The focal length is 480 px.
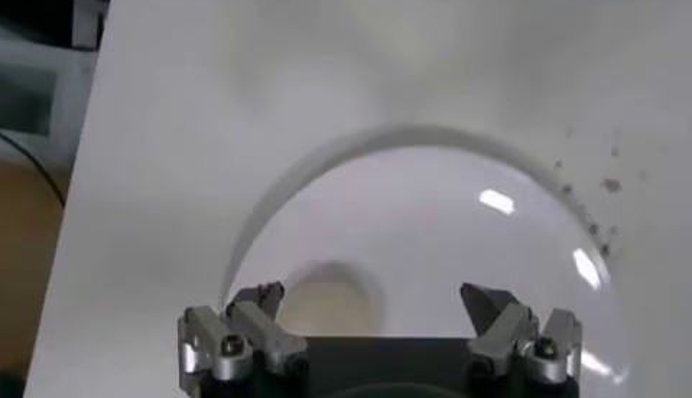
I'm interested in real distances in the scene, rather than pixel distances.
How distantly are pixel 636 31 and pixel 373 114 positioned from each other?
25.3cm

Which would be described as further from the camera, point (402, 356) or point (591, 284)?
point (591, 284)

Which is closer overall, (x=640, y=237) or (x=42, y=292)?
(x=640, y=237)

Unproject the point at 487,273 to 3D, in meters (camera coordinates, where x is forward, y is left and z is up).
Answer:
(0.388, -0.114, -0.060)

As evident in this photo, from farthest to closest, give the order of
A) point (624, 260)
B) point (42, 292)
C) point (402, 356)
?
point (42, 292) > point (624, 260) > point (402, 356)

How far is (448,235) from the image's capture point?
0.386m

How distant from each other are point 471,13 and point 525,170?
5.69 inches

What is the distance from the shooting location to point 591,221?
40.6 centimetres

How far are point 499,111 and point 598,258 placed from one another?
0.469ft

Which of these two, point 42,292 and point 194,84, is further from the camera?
point 42,292

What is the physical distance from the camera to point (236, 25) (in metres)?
0.396

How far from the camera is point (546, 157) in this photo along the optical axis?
0.407 meters

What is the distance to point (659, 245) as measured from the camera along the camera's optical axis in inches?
16.09

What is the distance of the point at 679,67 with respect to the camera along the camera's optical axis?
1.381ft

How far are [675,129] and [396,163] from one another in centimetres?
25.9

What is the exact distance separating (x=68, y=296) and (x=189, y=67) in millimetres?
202

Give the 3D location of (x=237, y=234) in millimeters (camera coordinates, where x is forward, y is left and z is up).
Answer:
(382, 86, -28)

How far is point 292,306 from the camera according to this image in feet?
1.222

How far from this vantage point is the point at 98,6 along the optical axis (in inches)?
34.19

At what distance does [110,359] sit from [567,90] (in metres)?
0.433

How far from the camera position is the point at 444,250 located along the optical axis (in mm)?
386

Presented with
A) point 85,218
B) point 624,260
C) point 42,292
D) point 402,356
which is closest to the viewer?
point 402,356

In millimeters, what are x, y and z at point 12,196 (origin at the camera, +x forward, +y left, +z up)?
(1085, 757, 5)
